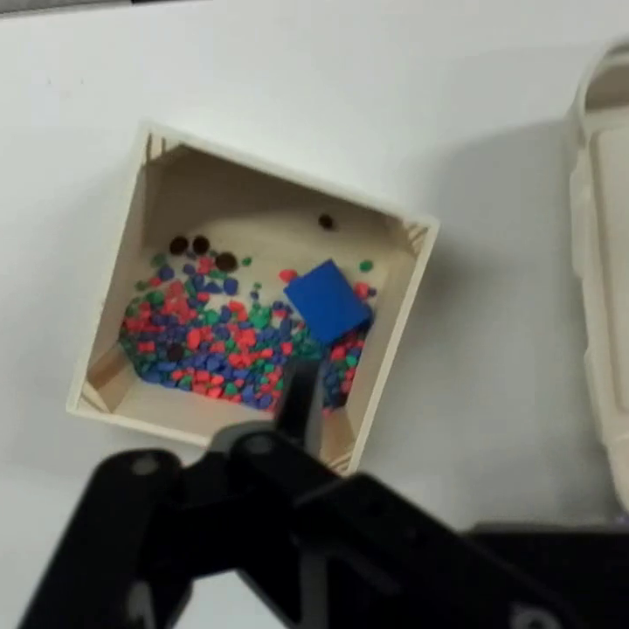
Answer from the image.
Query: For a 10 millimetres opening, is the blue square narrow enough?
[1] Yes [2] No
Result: [2]
